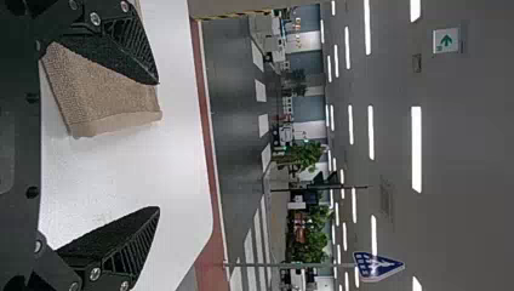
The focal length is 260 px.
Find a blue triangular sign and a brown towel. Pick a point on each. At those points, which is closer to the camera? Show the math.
Blue triangular sign: pixel (377, 267), depth ≈ 277.3 cm
Brown towel: pixel (106, 103), depth ≈ 27.4 cm
Comparison: 27.4 < 277.3
Closer: brown towel
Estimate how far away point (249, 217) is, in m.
4.862
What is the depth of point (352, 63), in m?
7.940
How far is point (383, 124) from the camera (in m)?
5.382
